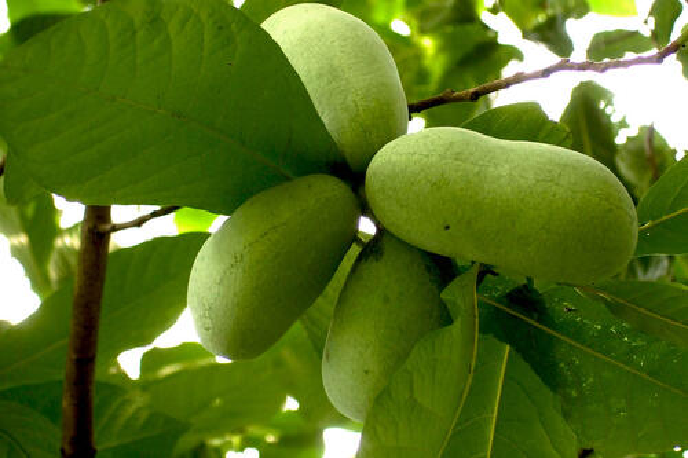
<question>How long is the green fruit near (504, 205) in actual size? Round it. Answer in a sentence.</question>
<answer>The estimated length of the green fruit near (504, 205) is 0.11 m.</answer>
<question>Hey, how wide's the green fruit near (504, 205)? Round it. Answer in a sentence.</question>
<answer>A grasp on the green fruit near (504, 205) requires a jaw opening of about 0.05 m.</answer>
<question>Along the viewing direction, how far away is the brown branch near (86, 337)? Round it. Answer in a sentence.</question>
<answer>The brown branch near (86, 337) appears at a camera distance of 0.65 m.</answer>
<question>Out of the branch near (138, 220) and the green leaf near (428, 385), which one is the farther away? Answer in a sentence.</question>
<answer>For the branch near (138, 220) versus the green leaf near (428, 385), the deeper object is the branch.</answer>
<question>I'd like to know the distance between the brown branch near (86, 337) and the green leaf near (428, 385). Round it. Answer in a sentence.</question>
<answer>In the real scene, the brown branch near (86, 337) and the green leaf near (428, 385) are separated by 0.20 m, point to point.</answer>
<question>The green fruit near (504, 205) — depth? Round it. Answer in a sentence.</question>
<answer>The photo places the green fruit near (504, 205) at a depth of 0.51 m.</answer>
